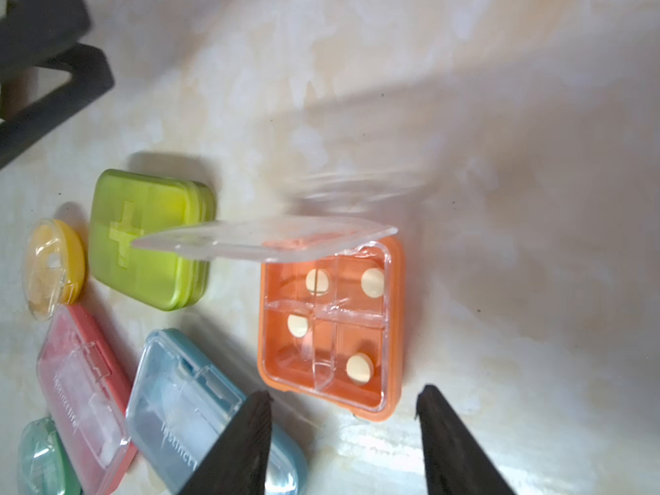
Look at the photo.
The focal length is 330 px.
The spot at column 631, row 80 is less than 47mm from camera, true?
no
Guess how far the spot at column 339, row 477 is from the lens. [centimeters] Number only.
16.4
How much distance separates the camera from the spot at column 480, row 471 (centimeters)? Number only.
6.7
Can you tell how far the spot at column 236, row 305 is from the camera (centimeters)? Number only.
20.0
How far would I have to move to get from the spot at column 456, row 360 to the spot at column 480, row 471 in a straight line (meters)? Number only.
0.074
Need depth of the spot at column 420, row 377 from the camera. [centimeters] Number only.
14.5
